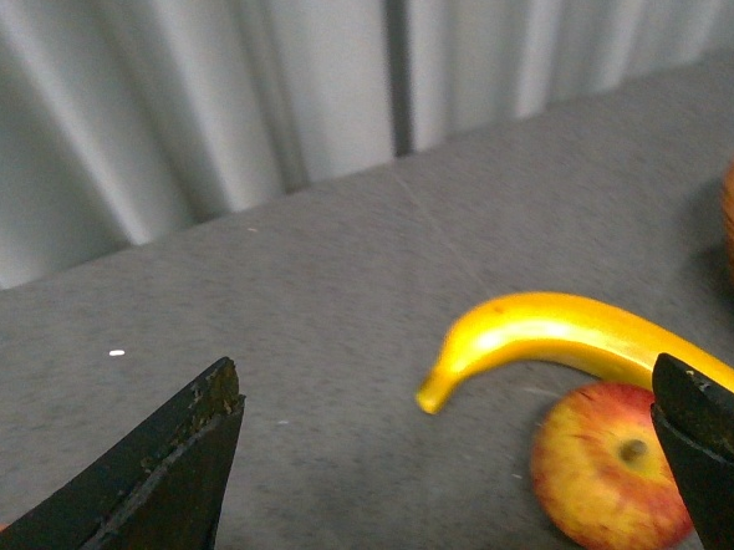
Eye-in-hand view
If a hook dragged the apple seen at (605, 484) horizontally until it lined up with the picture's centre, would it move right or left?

left

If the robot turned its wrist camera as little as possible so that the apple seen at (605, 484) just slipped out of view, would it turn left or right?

left

